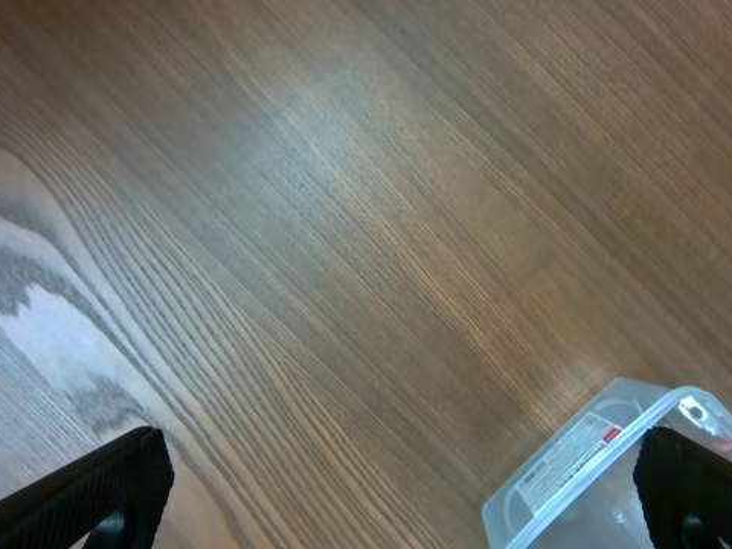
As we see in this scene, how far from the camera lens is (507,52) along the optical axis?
1.311 ft

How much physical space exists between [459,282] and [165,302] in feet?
0.772

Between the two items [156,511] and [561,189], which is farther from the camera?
[561,189]

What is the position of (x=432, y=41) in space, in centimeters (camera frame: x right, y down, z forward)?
(5.5, -19.1, 40.3)

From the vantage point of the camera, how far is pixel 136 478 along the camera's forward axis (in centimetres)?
8.8

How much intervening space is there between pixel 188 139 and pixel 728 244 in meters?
0.452

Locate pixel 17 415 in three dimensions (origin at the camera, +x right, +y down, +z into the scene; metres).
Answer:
(-0.273, 0.111, 0.412)

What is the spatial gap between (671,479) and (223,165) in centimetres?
38.8

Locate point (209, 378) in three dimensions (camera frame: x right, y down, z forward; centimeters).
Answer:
(-12.3, 8.3, 40.4)

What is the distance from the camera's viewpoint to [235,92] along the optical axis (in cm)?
41.0

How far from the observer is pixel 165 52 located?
1.357 ft

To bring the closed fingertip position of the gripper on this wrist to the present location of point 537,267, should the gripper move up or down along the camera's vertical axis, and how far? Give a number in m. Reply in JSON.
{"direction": "up", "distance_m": 0.040}

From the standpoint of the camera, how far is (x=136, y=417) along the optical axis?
40.7cm

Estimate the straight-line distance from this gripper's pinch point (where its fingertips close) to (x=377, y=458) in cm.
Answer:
32.1

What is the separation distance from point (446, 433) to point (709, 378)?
0.733 feet

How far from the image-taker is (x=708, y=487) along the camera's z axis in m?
0.069

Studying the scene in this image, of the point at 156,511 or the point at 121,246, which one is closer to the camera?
the point at 156,511

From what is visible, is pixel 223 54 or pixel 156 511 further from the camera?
pixel 223 54

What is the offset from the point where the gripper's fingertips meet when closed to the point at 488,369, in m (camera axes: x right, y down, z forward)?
(0.092, 0.043, 0.298)

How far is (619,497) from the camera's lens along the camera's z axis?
0.384m

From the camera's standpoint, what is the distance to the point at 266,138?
40.7 centimetres

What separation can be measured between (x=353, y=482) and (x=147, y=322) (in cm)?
20.8

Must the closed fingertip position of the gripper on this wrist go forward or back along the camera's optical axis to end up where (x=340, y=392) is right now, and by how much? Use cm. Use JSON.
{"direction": "forward", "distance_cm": 30.4}

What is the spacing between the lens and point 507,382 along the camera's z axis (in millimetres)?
392

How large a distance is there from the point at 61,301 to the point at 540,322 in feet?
1.256
